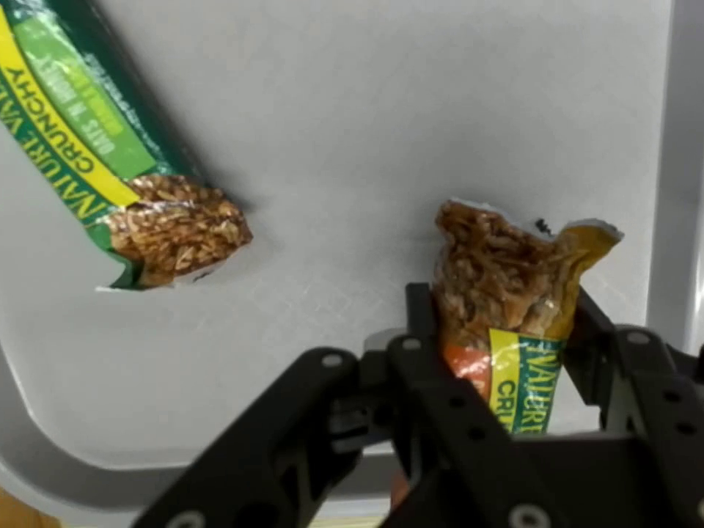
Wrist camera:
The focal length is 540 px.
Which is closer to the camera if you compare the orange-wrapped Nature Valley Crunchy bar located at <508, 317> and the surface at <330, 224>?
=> the orange-wrapped Nature Valley Crunchy bar located at <508, 317>
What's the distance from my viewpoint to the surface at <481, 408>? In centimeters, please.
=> 9.6 cm
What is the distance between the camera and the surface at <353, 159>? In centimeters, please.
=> 19.5 cm
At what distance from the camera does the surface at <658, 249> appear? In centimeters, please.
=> 19.6 cm
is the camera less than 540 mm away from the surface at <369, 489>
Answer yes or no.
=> yes
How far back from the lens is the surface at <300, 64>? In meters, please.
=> 0.185 m
